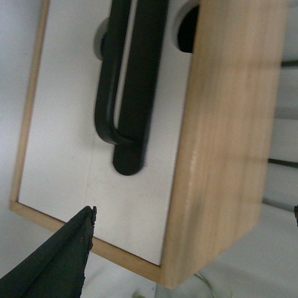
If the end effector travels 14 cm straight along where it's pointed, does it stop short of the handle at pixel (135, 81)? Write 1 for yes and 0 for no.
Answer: 0
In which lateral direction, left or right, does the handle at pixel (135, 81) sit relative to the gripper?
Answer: Left
